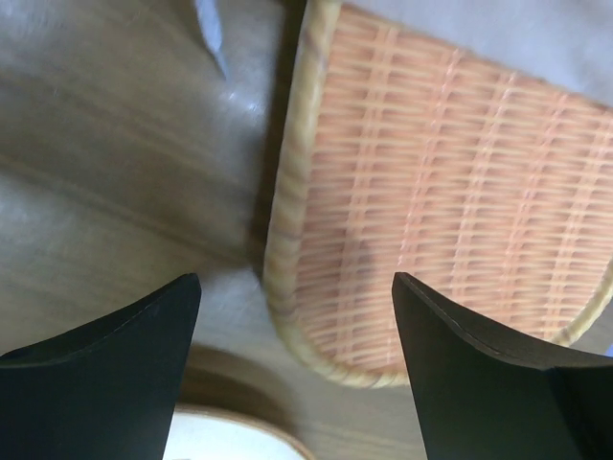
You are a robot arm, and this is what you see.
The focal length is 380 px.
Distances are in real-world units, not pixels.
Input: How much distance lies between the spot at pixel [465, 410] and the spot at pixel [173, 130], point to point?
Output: 122 mm
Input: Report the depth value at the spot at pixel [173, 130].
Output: 133 mm
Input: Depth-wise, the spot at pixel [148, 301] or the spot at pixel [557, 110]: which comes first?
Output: the spot at pixel [148, 301]
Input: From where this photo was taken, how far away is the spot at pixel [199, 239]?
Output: 149 mm
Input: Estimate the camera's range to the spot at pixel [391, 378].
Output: 173 mm
